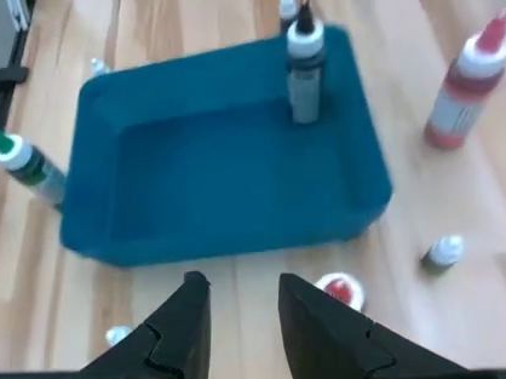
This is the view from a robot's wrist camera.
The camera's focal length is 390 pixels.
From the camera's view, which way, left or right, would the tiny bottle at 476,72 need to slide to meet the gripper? left
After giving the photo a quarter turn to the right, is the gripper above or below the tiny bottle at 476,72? above
